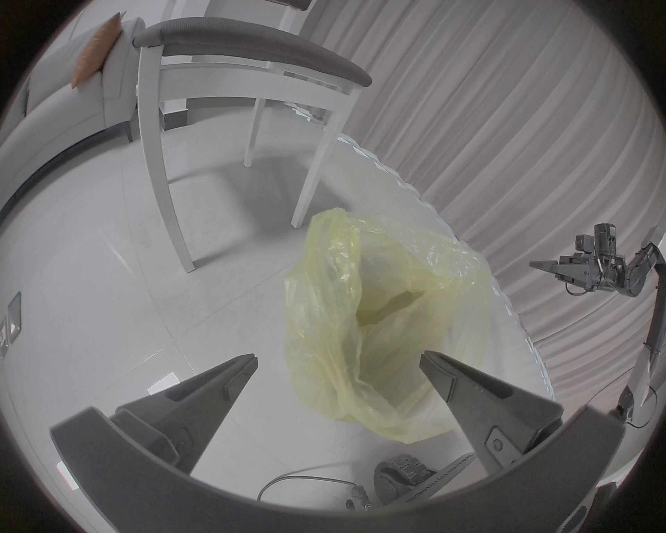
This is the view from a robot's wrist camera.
Which of the point at (444, 150) and the point at (296, 375) is the camera farther from?
A) the point at (296, 375) B) the point at (444, 150)
B
Judging from the image, how far is the point at (398, 195) from the point at (400, 210)?
A) 18.7cm B) 39.0cm
A
What's the z-distance of the point at (400, 210) from the camera?
A) 96.2cm B) 56.8cm C) 163.1cm
A
Depth reading at the point at (453, 171)?
A) 142.8cm B) 98.3cm
B
Is the distance from the camera to the point at (398, 195) greater than the distance to the point at (283, 357)?
A) Yes B) No
A
The point at (237, 174) closer than 100cm to the lens?
A) No B) Yes
B
